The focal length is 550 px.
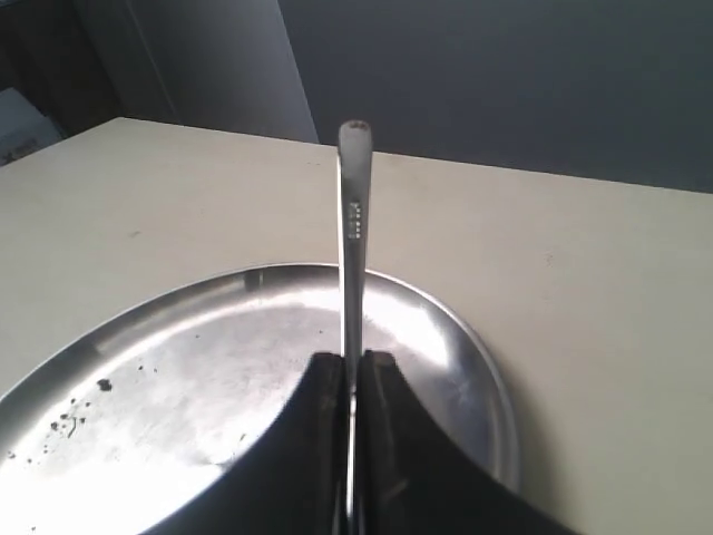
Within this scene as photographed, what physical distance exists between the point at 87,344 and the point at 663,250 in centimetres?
32.8

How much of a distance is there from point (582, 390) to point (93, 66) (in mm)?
2095

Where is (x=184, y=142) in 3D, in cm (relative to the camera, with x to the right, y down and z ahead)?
(-21.3, -12.8, 68.6)

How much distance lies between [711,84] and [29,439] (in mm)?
658

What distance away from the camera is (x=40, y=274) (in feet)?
1.49

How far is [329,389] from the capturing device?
9.7 centimetres

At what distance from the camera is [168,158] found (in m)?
0.64

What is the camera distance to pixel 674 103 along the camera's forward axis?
1.972ft

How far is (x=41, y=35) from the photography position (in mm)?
1805

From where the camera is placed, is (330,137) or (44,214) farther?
(330,137)

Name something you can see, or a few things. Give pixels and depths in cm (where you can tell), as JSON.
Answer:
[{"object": "spoon", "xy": [353, 224]}, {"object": "plate", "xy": [469, 368], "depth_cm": 24.6}]

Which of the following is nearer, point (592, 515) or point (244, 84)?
point (592, 515)

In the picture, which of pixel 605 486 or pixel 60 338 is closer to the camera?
pixel 605 486

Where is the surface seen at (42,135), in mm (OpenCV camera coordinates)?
(-890, -312, 1580)

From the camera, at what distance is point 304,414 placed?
0.09 m

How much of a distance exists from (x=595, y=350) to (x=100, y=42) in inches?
78.22

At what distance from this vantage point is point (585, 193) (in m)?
0.37

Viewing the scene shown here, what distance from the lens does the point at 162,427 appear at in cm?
27.2
